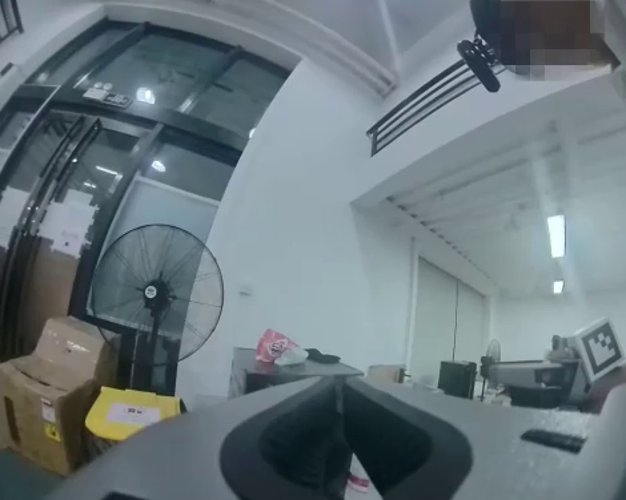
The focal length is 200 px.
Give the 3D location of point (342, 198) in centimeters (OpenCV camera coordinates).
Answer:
(31.6, -56.2, 217.5)

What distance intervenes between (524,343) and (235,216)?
7.203 meters

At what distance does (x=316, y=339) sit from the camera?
5.435ft

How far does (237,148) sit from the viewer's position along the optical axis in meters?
1.999

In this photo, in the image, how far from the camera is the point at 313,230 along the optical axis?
1902 mm

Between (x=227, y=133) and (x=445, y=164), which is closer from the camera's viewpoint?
(x=445, y=164)

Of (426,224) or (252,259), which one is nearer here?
(252,259)

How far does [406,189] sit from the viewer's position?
2182mm

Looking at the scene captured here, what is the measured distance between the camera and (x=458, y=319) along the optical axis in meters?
3.387

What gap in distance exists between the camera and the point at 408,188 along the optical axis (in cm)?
214.5

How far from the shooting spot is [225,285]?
1440 mm

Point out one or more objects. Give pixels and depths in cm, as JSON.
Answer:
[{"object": "pedestal fan", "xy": [156, 297], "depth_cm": 97.3}]

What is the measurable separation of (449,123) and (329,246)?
1479 millimetres

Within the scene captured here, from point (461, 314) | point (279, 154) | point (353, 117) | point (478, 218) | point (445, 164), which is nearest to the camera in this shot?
point (445, 164)

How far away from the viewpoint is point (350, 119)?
2602 mm

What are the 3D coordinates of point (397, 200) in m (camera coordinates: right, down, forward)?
(1.037, -0.651, 2.391)

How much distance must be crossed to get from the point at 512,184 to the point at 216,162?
3.060 meters

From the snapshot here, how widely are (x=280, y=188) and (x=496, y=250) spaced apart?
3610 mm
